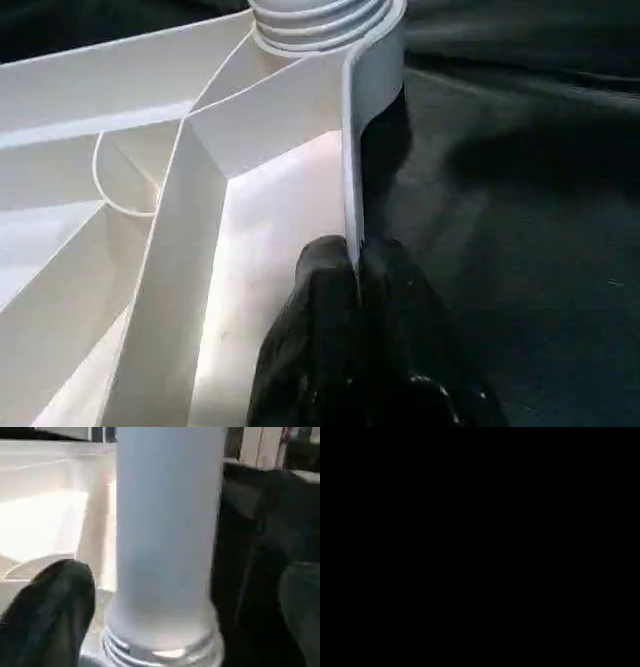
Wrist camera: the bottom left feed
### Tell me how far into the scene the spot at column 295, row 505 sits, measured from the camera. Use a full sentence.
Looking through the camera, the spot at column 295, row 505 is about 40.5 cm away.

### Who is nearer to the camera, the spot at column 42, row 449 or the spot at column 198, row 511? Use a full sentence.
Out of the spot at column 42, row 449 and the spot at column 198, row 511, closest to the camera is the spot at column 198, row 511.

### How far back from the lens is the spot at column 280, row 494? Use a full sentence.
The camera depth at the spot at column 280, row 494 is 43.2 cm.

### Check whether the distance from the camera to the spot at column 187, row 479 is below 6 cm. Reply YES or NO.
NO.

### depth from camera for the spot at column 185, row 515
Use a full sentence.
The z-distance from the camera to the spot at column 185, row 515 is 14.1 cm.

